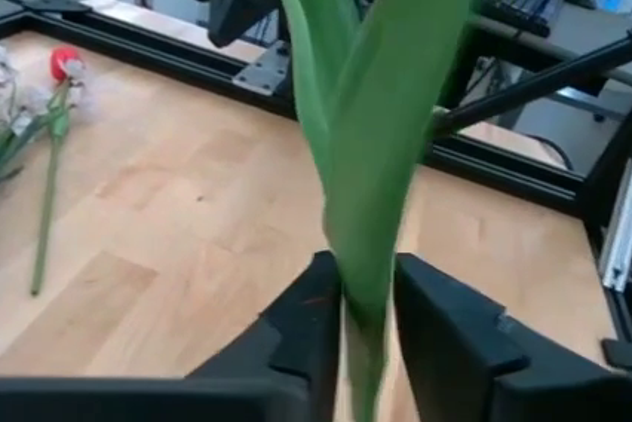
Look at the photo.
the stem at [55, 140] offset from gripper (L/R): Left 255 millimetres
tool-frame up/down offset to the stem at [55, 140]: Down 45 millimetres
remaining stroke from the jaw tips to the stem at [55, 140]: 337 millimetres
